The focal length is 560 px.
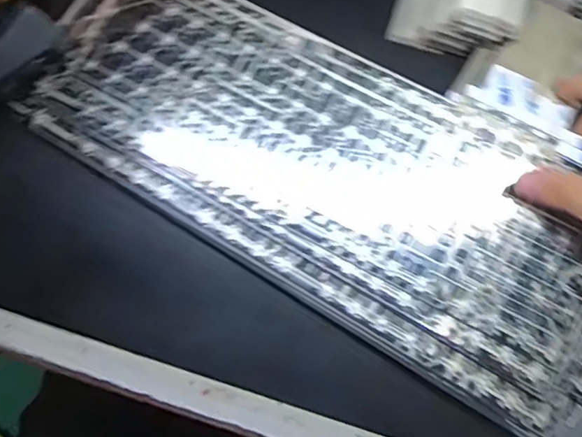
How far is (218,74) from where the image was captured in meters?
0.36

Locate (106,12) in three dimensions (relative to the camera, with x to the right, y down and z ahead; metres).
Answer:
(-0.119, -0.137, 0.384)

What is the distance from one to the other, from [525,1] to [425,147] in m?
0.12

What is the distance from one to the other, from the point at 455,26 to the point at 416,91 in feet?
0.16

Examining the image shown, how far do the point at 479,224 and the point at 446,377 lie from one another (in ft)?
0.30

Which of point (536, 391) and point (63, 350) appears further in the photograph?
point (63, 350)

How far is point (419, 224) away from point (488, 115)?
3.25 inches

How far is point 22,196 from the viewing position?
374 millimetres

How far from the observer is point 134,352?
1.171ft

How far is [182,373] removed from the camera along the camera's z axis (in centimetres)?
34.9

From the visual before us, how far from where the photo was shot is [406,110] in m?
0.34

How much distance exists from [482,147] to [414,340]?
12.4cm

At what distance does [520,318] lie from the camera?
312 mm

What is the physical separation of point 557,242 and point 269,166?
7.15 inches

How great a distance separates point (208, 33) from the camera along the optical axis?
0.37 m

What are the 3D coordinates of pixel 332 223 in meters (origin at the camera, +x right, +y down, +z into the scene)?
(0.027, 0.003, 0.336)

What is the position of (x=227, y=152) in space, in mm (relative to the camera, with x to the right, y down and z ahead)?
(-37, -41, 350)

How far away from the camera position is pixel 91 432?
1.862ft

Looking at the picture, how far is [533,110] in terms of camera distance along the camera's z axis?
0.33 m

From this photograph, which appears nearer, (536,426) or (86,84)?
(536,426)

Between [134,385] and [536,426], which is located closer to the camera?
[536,426]
